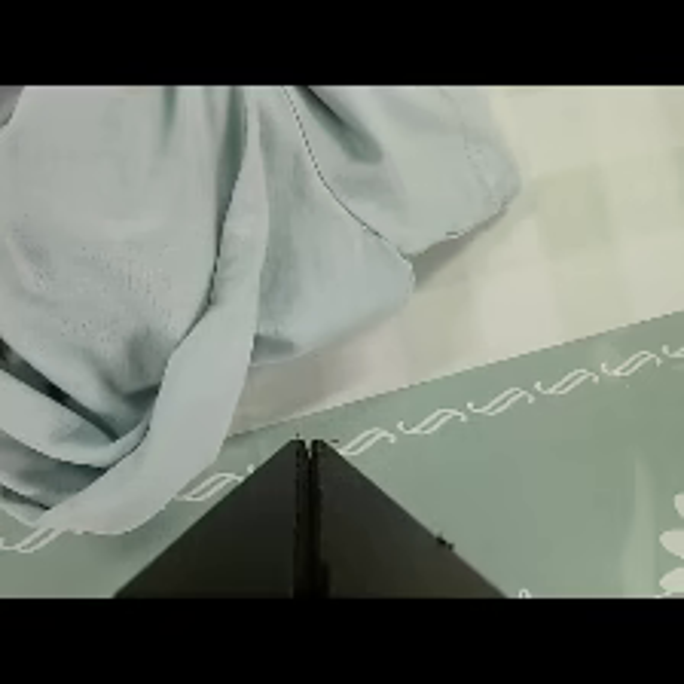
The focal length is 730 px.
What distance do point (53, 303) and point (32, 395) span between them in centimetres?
3.9

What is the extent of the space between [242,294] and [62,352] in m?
0.08

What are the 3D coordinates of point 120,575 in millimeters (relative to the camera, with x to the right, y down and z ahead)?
(-84, 94, 310)

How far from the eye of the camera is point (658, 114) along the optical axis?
368 millimetres

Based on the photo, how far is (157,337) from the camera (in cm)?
31.2

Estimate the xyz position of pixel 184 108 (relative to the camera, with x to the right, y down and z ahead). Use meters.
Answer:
(-0.057, -0.105, 0.314)

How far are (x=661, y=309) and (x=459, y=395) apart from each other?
116 millimetres

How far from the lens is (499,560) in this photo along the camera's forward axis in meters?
0.35

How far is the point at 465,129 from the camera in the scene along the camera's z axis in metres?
0.35

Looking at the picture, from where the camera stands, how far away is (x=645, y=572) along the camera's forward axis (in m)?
0.36

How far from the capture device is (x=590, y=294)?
1.181 feet

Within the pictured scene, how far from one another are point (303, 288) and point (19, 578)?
17.0cm

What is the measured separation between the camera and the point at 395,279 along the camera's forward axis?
1.109ft

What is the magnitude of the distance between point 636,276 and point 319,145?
17.1 centimetres

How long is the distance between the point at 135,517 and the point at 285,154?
0.555ft

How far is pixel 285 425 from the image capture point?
327mm

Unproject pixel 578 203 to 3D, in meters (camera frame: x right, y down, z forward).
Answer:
(0.127, -0.074, 0.359)

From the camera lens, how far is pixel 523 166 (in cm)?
35.2
